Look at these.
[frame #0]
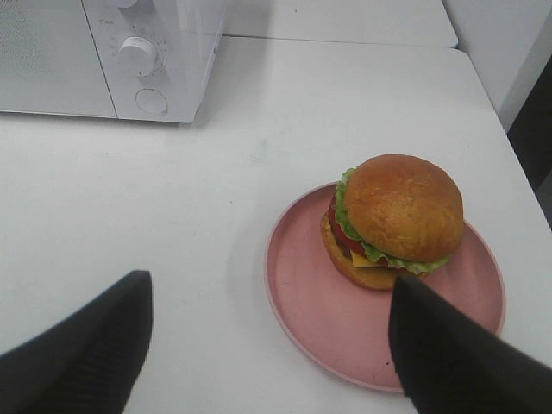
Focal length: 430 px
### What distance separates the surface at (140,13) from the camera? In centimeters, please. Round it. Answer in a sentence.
The surface at (140,13) sits about 42cm away.

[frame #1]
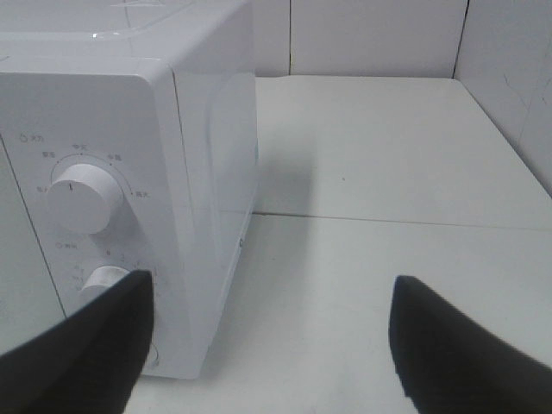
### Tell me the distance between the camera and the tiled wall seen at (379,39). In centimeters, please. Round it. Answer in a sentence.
Its depth is about 92cm.

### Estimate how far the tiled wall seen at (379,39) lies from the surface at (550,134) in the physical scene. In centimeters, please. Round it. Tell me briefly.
Roughly 46cm.

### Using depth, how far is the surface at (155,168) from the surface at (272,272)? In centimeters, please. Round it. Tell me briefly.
Best guess: 24cm.

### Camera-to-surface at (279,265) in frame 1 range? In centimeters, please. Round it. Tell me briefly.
Around 46cm.

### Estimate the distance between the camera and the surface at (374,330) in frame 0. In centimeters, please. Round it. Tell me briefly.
Estimated at 36cm.

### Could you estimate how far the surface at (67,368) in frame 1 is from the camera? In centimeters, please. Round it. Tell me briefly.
Roughly 7cm from the viewpoint.

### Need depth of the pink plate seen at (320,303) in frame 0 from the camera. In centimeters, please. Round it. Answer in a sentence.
It's about 37cm away.

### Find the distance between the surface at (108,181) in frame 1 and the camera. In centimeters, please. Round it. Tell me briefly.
Close to 24cm.

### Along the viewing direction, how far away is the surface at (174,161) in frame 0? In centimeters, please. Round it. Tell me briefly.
About 50cm.

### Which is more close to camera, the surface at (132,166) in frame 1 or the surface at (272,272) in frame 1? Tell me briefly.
The surface at (132,166) in frame 1, I think.

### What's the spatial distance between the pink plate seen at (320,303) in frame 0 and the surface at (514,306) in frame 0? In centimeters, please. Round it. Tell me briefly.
Roughly 17cm in a straight line.

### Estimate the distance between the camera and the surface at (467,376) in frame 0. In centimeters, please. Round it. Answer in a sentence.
It's roughly 9cm from the lens.

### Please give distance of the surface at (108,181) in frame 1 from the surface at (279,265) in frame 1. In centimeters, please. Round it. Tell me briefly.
~25cm

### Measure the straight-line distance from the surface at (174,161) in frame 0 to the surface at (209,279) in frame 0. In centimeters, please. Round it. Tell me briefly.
Around 16cm.

